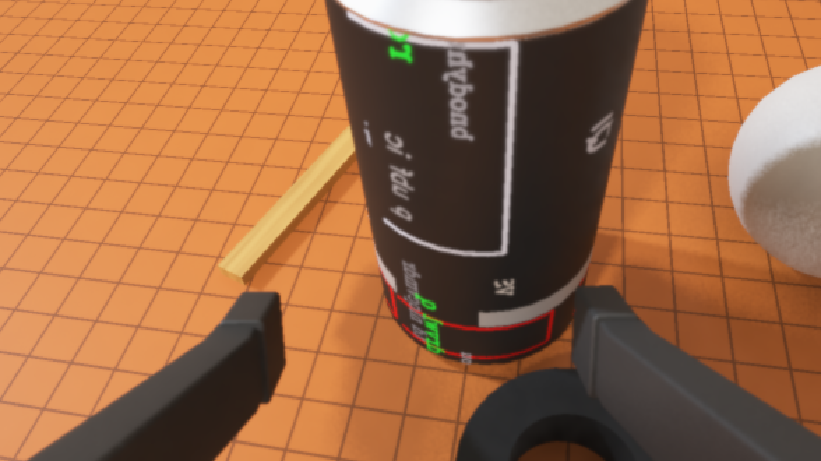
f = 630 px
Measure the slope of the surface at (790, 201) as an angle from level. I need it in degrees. 77 deg
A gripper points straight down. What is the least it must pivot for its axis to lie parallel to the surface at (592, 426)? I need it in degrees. 1 deg
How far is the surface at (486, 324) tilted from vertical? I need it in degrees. 0 deg
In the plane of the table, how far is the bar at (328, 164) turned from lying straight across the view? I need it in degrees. 59 deg
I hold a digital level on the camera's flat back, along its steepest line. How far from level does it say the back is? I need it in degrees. 40 deg
